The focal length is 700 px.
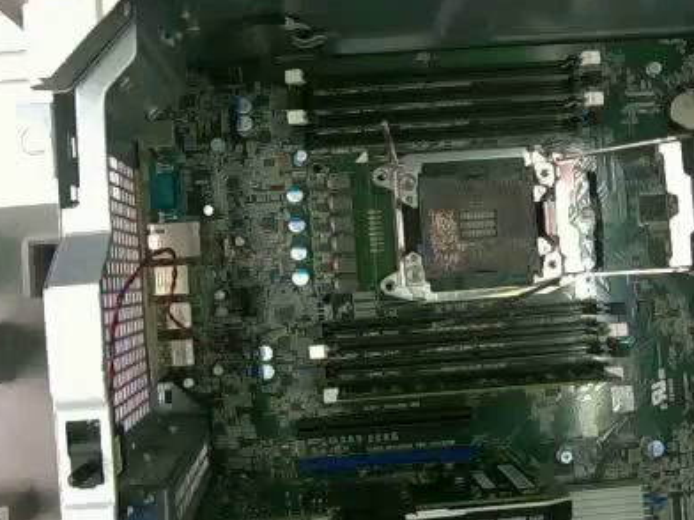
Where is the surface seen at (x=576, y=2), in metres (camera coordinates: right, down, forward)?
(0.103, -0.116, 0.314)

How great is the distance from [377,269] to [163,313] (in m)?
0.109

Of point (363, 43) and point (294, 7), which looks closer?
point (294, 7)

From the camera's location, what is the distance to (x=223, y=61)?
35.0 cm

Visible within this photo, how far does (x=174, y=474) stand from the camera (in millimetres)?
266

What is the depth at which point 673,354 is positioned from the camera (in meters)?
0.366

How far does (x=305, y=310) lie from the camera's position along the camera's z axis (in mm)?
357

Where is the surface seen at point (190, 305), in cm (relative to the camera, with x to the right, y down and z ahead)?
(-7.8, 2.2, 34.7)

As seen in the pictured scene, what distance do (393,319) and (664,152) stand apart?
0.165 m

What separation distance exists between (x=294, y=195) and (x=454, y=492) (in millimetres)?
157

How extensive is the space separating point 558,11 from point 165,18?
18.0 centimetres

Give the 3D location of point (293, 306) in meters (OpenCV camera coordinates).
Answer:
(-0.028, 0.024, 0.357)

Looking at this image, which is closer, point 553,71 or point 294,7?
point 294,7

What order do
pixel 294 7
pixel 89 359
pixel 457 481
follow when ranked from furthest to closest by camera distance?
pixel 457 481, pixel 294 7, pixel 89 359

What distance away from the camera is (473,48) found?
0.363 meters

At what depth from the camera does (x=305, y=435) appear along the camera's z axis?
351 mm

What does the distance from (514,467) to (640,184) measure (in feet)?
0.524

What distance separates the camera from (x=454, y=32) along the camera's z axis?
34.1 centimetres

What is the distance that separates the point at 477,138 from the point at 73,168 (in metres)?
0.212

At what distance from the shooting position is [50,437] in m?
0.361

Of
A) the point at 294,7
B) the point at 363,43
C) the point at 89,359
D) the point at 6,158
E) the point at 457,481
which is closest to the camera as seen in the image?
the point at 89,359

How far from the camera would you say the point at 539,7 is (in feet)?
1.043

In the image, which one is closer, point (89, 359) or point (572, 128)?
point (89, 359)
